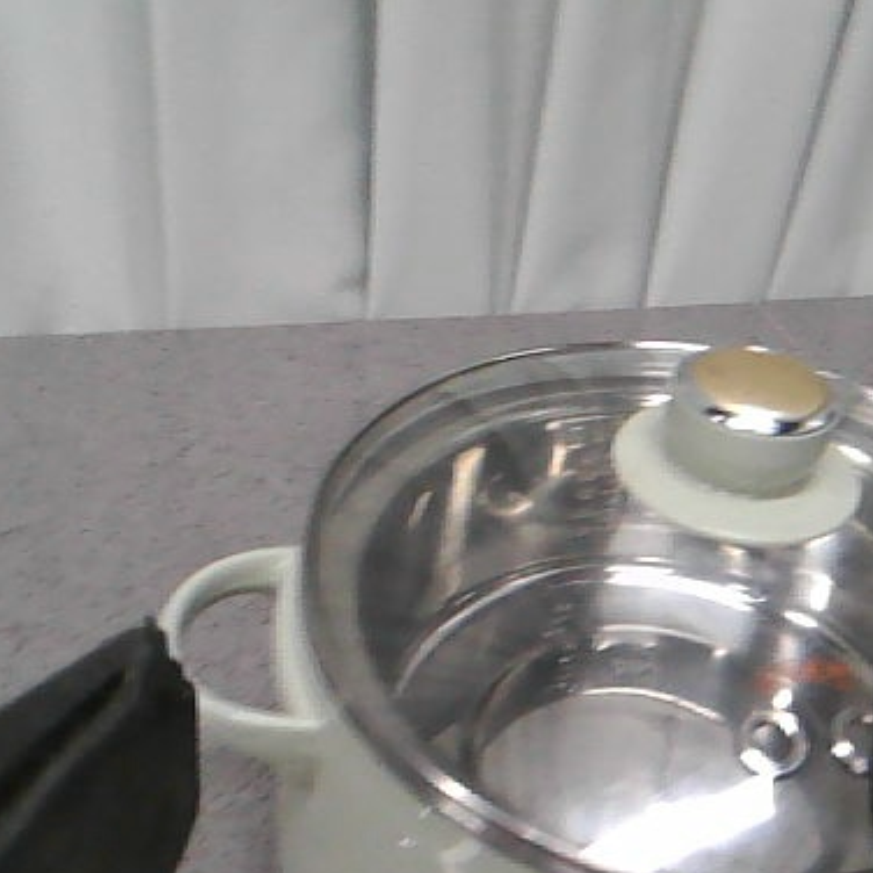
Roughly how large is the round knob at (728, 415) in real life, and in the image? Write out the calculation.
True span: about 4.0 cm
Edge pixels: (671, 401), (822, 439)
Span in pixels = sqrt((822 - 671)^2 + (439 - 401)^2) = 156 px
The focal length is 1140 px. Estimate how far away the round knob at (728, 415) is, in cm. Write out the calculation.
Depth = focal length * true span / span in pixels = 1140 * 4.0 / 156 = 29.2 cm
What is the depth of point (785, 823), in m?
0.38
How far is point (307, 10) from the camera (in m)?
0.59
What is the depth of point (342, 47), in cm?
61.3
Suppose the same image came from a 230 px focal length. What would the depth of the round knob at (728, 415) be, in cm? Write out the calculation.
Depth = focal length * true span / span in pixels = 230 * 4.0 / 156 = 5.9 cm
